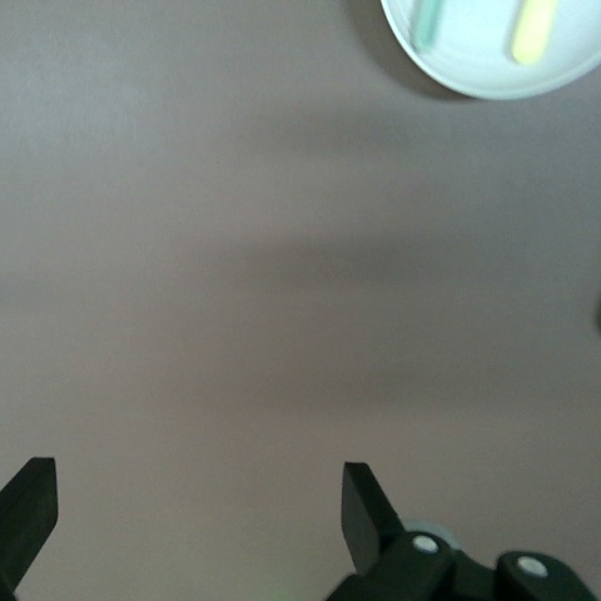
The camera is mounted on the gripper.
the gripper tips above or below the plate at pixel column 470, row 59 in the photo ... below
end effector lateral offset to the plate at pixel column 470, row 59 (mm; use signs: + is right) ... 184
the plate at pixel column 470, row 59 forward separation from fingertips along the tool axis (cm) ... 20.6
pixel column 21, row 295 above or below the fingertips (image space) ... above
